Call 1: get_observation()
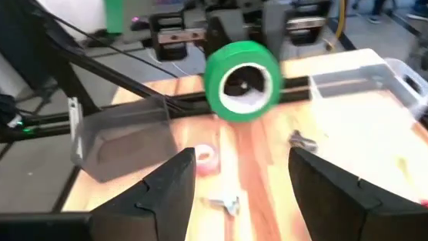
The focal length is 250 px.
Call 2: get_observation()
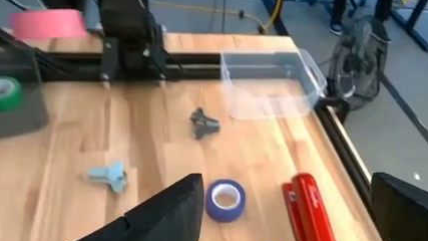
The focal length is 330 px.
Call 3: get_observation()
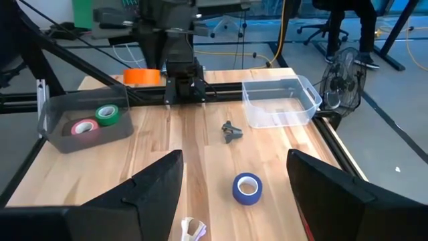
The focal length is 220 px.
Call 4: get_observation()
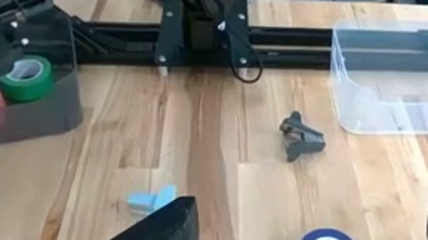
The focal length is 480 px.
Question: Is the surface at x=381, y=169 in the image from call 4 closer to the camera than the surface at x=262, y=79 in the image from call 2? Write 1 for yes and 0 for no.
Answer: 1

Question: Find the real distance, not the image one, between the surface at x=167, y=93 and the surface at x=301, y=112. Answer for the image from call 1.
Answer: 37.2 cm

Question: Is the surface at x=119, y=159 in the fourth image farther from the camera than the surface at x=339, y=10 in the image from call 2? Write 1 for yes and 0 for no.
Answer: 0

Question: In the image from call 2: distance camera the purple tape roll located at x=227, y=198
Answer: 50.4 cm

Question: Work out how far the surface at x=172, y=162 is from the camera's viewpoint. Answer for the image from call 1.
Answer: 8.9 cm

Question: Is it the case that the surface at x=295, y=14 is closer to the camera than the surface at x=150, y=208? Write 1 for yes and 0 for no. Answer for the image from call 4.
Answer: 0

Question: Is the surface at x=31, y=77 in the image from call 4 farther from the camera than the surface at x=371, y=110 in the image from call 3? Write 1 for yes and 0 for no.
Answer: 0

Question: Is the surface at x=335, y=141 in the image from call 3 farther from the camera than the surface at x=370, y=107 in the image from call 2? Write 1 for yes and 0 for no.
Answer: 0

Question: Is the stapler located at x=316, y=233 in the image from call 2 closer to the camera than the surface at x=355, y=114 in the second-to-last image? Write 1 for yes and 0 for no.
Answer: 1

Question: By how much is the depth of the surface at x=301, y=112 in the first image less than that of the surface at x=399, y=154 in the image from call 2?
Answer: 129.6 cm

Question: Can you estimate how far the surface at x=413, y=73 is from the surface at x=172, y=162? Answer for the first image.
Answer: 58.8 cm

